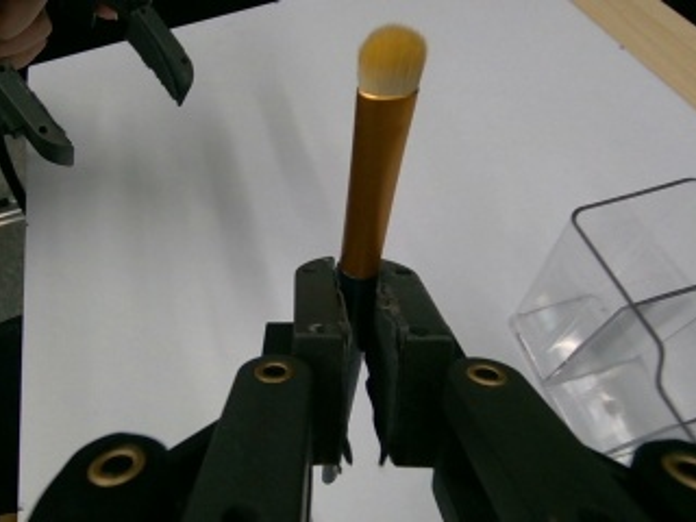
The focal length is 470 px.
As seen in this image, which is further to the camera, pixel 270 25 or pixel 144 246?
pixel 270 25

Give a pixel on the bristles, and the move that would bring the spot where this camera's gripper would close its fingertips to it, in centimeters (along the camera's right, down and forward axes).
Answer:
(390, 57), offset (0.7, -3.3, -5.0)

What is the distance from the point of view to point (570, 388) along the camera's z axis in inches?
9.47

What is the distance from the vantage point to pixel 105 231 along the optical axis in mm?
331

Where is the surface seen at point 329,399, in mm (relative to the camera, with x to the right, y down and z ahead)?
(-3, 23, 78)

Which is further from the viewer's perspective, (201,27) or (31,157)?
(201,27)

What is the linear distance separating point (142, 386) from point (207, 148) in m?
0.192

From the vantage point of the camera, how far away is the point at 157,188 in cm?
35.1

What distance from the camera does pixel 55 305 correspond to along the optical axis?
300 mm

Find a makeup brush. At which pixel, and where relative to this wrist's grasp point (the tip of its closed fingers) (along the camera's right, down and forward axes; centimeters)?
(379, 153), offset (0.7, -2.3, -3.9)

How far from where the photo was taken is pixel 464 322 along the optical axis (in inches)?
11.34

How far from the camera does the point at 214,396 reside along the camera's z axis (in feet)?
0.877

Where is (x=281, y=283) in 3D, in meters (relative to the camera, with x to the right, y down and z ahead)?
(-0.044, 0.015, 0.306)

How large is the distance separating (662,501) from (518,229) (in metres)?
0.284

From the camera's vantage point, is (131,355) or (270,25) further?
(270,25)

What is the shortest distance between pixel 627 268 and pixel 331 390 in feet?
0.749

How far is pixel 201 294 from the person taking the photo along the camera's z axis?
303 mm

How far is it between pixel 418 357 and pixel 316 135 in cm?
32.2

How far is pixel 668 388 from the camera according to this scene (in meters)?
0.265
